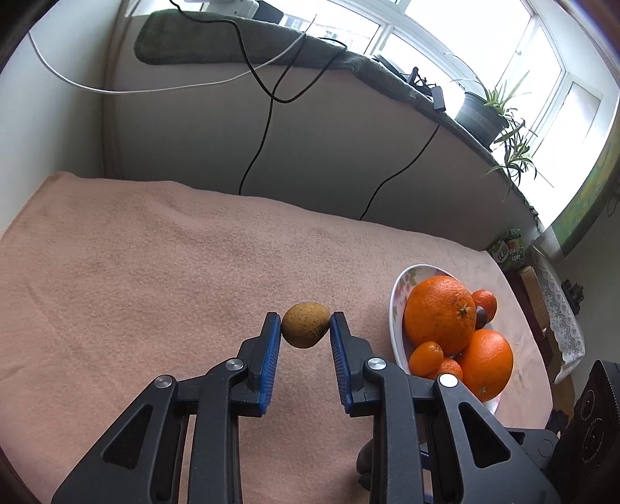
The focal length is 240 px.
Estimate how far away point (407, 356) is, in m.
0.168
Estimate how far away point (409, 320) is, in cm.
17.8
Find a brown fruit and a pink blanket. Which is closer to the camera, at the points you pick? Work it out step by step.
Brown fruit: pixel (305, 325), depth ≈ 11.3 cm
Pink blanket: pixel (155, 271), depth ≈ 14.8 cm
Depths: 11.3 < 14.8
Closer to the camera: brown fruit
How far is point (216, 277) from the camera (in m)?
0.168
